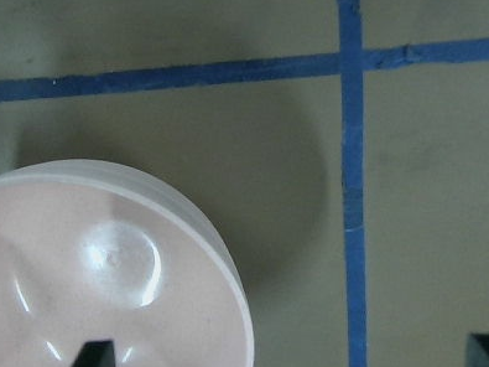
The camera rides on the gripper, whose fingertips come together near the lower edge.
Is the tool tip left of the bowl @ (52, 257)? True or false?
false
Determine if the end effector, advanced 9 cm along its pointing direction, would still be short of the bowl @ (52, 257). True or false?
true
